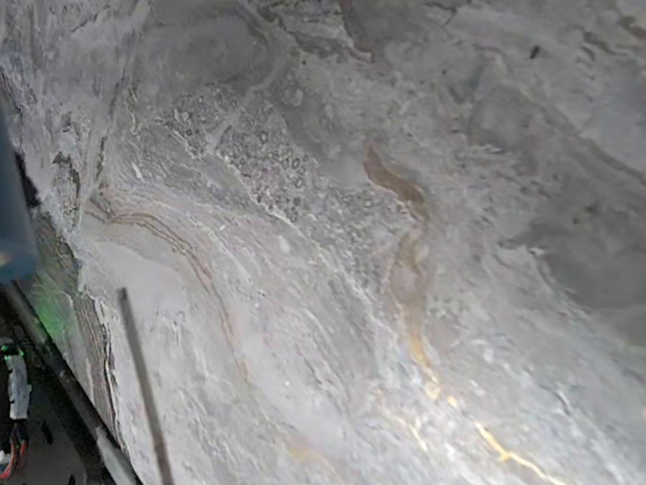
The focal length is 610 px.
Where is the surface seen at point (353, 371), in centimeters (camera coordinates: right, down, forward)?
(0.8, 3.9, 20.9)

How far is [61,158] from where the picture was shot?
352 millimetres

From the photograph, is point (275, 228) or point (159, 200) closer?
point (275, 228)

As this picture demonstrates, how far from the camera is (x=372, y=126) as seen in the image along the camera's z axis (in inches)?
8.28

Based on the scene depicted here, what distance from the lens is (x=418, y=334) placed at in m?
0.196

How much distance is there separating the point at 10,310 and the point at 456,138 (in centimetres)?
31.2

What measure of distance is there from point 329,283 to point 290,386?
1.52 inches

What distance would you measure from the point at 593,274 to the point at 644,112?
0.125ft

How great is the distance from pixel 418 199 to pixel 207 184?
10.2cm

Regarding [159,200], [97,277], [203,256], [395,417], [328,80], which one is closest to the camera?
[395,417]

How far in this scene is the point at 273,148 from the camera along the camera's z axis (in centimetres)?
23.8

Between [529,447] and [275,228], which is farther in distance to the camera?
[275,228]

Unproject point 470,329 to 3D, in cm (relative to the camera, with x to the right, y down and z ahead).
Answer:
(3.9, 2.2, 18.6)

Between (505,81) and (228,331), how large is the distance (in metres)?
0.133

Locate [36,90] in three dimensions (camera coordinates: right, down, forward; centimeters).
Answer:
(-19.5, -9.7, 38.1)

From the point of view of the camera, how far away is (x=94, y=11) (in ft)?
1.108

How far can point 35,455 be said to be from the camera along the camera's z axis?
0.320 meters

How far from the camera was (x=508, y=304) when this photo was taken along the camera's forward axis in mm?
180

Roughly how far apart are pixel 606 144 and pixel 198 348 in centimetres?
16.5

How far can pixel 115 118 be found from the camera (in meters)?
0.314

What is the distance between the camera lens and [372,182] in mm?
209

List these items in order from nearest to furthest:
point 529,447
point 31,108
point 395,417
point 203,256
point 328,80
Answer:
point 529,447
point 395,417
point 328,80
point 203,256
point 31,108
